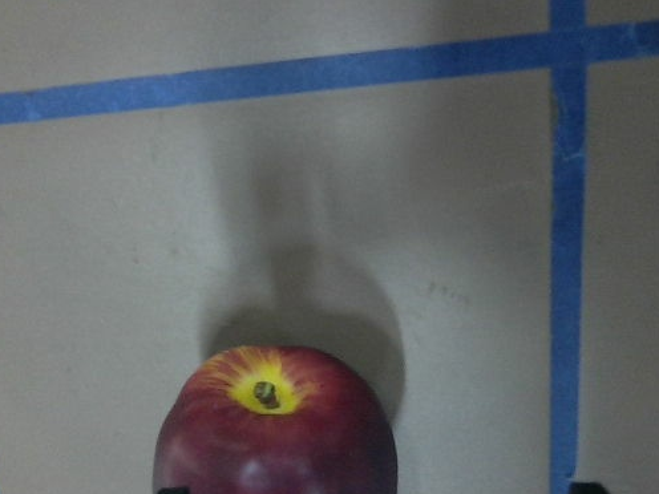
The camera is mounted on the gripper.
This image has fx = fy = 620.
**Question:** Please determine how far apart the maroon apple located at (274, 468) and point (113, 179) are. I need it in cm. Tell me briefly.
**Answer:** The distance is about 10.3 cm.

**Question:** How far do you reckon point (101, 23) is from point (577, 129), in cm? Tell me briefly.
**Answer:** Approximately 14.0 cm.

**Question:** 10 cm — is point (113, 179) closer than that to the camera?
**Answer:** no

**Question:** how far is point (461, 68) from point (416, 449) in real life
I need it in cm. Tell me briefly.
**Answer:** approx 13.1 cm

